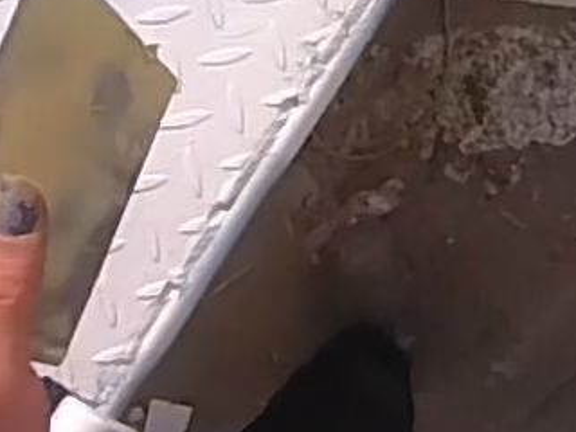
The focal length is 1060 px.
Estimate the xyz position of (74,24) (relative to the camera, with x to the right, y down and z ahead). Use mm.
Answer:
(-71, -64, 363)

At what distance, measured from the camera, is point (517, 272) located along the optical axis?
4.831 feet

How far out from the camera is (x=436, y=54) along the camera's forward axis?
148.9cm

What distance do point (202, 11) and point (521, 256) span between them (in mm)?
975

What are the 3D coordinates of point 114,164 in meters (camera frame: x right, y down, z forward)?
(-0.062, -0.019, 0.388)

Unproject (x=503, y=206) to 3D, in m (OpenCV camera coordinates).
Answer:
(0.304, -0.014, 1.474)

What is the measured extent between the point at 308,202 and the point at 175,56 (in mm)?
907

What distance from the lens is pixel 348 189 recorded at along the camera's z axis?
148.3 cm

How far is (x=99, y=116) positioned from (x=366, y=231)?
3.650ft

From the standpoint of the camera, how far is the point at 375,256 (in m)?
1.477

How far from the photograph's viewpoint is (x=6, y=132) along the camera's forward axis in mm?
354

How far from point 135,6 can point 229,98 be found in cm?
7.1

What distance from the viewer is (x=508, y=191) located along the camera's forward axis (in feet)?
4.836

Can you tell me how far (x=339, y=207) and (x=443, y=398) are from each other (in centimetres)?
30.5

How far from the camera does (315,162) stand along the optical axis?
4.870 ft

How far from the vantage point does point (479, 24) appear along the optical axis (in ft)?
4.881

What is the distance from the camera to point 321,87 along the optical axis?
1.944 ft
